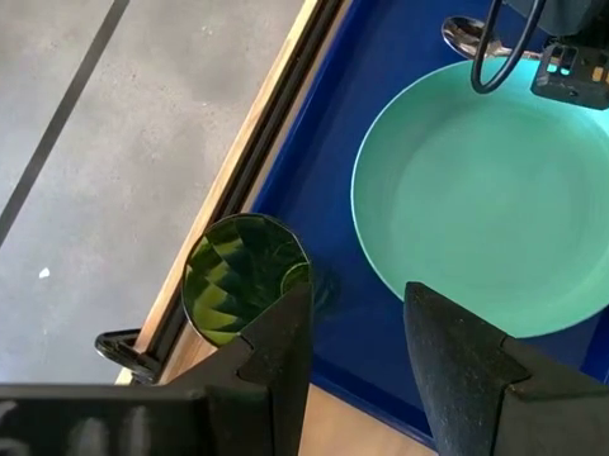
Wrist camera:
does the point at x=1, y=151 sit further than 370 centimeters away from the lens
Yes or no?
no

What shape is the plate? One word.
Round

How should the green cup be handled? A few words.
Grip gently and keep it upright

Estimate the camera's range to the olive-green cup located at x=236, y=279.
It's about 32.7 centimeters away.

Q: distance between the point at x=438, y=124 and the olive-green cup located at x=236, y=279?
24.9 centimeters or so.

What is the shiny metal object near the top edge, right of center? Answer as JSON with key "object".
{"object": "spoon"}

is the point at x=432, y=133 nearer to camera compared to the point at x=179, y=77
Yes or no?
yes

